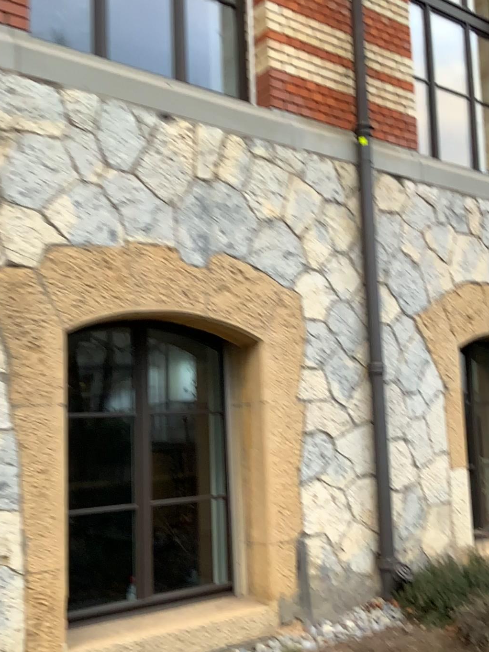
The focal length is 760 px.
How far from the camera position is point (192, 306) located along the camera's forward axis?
14.9 feet

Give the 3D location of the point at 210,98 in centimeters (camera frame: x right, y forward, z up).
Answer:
(-22, 493, 146)

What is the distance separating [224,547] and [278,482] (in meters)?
0.61

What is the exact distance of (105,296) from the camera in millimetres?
4235

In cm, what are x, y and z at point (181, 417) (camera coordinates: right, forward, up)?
(-41, 493, -60)

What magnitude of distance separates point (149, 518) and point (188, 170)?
84.4 inches

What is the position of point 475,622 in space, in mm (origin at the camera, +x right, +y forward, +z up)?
(1241, 4000, -1594)

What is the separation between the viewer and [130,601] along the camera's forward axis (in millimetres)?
4441

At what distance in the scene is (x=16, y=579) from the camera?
3.74 metres

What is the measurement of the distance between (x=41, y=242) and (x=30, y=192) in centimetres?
27

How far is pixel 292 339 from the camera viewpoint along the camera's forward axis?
4.94 meters

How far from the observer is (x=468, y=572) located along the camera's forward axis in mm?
4752

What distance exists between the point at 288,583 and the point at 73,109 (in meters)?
3.08

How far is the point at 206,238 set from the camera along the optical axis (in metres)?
4.71

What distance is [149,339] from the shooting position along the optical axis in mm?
4841

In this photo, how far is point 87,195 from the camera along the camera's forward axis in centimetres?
425
